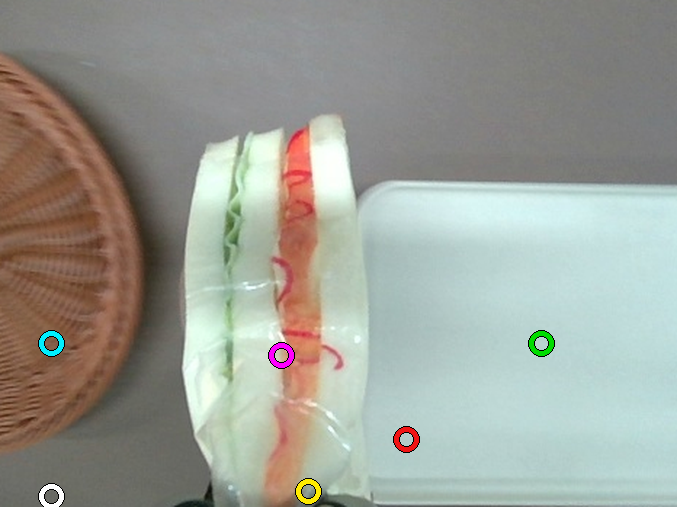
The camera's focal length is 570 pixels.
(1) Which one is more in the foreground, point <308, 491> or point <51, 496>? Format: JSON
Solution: {"answer": "point <308, 491>"}
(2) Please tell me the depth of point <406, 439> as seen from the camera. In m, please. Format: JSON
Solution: {"answer_m": 0.458}
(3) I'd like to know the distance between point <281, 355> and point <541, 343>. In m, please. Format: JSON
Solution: {"answer_m": 0.357}
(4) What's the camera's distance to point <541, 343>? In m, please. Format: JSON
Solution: {"answer_m": 0.444}
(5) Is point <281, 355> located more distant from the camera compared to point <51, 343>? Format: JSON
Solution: {"answer": false}
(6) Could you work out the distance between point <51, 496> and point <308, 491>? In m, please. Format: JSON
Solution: {"answer_m": 0.441}
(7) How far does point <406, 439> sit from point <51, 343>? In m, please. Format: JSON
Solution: {"answer_m": 0.290}
